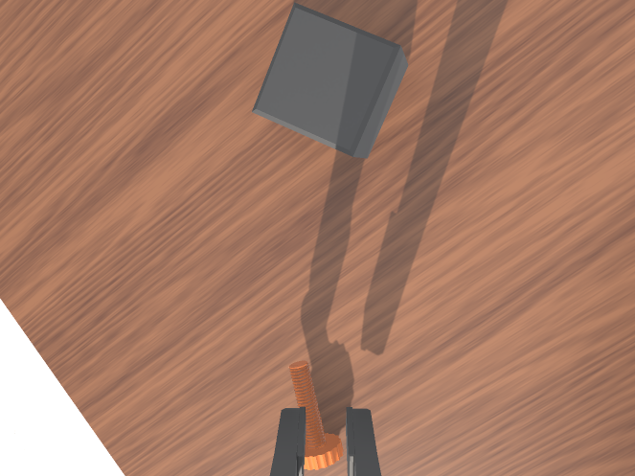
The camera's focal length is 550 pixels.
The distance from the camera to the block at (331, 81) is 13.0 centimetres.
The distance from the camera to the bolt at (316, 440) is 16.2 centimetres.
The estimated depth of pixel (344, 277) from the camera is 16.4 centimetres.
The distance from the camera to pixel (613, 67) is 14.1 centimetres.
